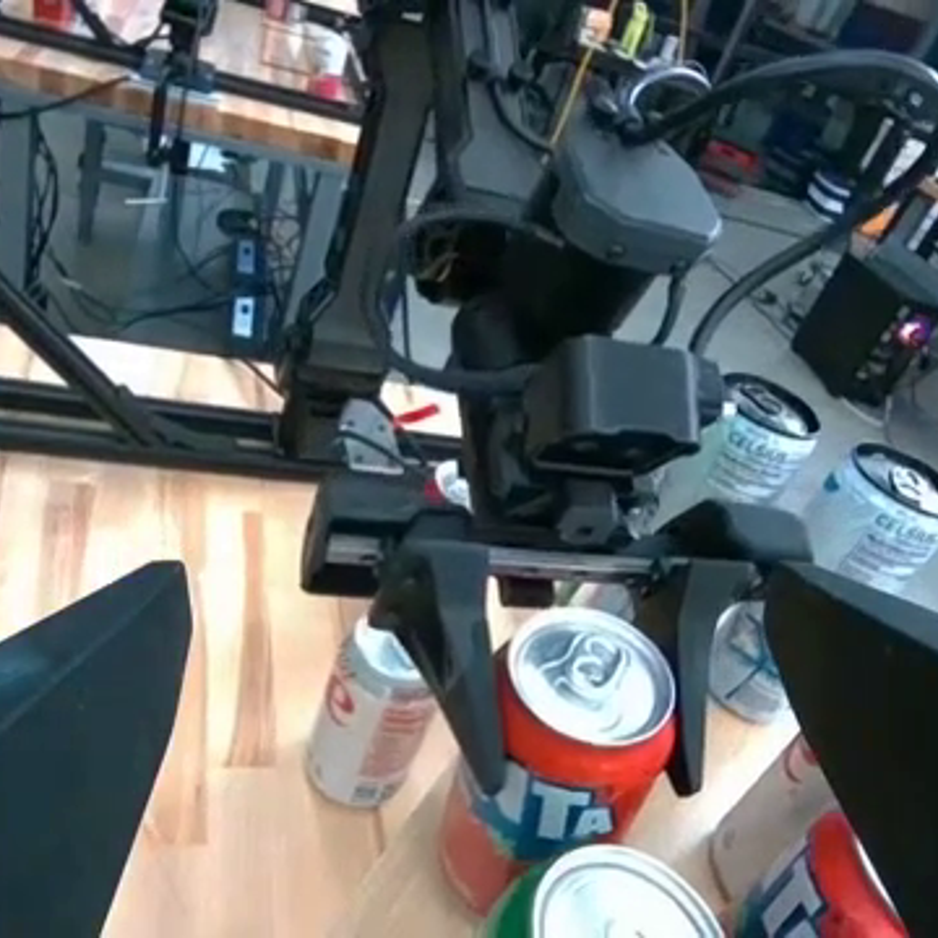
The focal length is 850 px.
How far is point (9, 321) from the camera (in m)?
0.606
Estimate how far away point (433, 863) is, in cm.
34.0
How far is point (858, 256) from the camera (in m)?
3.306
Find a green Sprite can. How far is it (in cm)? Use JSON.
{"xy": [608, 889], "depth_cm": 21.9}
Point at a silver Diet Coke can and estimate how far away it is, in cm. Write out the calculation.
Position in the image: (381, 704)
Edge pixels: (324, 699), (419, 740)
Apparent size = sqrt((419 - 324)**2 + (740 - 699)**2) = 103 px
Real size ~ 5.8 cm
Distance = focal length * real size / apparent size = 850 * 5.8 / 103 = 47.9 cm
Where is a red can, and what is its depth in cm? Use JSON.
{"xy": [584, 673], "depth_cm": 27.4}
